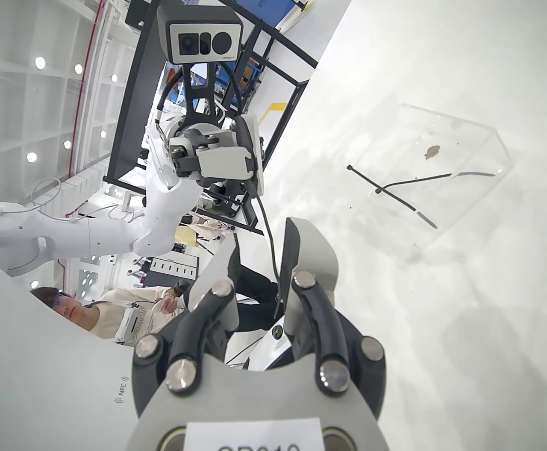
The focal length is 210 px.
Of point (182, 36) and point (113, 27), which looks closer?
point (182, 36)

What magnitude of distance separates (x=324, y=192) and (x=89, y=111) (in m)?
4.029

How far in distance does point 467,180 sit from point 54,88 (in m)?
4.107

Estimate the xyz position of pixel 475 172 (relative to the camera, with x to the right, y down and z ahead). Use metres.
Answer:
(0.163, -0.033, 0.159)

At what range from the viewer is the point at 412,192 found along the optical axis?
0.201 metres

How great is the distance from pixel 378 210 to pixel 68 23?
398.0 cm

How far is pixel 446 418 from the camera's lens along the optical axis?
0.124 m

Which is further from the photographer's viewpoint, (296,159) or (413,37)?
(296,159)

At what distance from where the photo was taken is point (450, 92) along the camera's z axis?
19.5cm

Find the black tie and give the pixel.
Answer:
(265,222)

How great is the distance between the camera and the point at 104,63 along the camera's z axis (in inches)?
110.18

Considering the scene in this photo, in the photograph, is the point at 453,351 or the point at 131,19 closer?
the point at 453,351

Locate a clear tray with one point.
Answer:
(471, 127)

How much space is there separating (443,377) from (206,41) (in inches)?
12.82

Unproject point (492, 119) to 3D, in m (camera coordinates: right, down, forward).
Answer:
(0.180, -0.077, 0.158)

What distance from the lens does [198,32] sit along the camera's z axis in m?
0.174

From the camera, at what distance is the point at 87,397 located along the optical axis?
0.260 metres

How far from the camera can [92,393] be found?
267 mm

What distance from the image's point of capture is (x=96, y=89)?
9.257 ft
